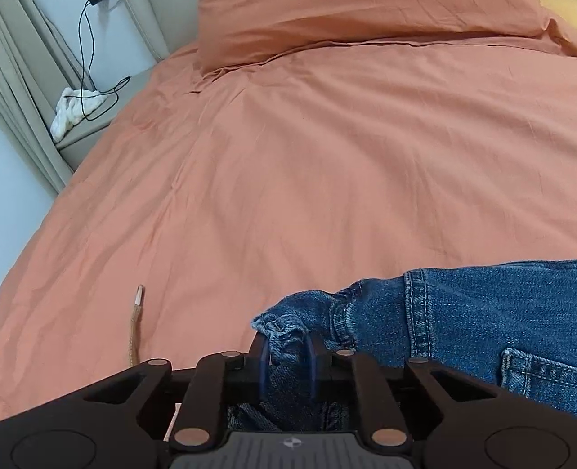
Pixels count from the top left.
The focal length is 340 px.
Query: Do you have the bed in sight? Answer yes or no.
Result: yes
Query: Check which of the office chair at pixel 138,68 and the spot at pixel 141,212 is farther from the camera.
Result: not in view
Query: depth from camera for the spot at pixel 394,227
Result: 23.1 cm
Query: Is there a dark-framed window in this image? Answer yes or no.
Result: no
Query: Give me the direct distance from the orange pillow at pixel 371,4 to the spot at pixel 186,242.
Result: 43.5 cm
